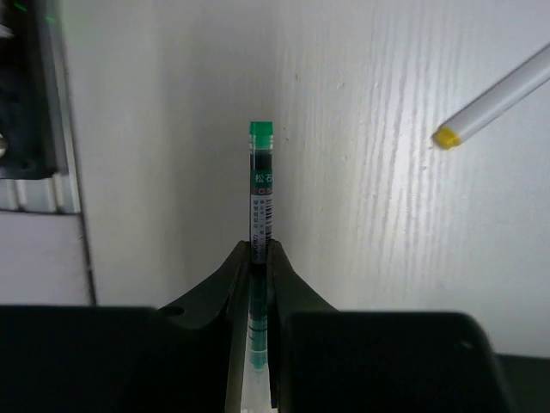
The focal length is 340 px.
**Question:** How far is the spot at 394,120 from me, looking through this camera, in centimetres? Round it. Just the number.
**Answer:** 18

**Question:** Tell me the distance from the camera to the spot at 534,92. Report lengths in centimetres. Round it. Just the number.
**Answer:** 17

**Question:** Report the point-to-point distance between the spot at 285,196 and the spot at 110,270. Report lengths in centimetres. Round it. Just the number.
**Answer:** 13

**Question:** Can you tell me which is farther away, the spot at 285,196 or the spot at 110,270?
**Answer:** spot at 110,270

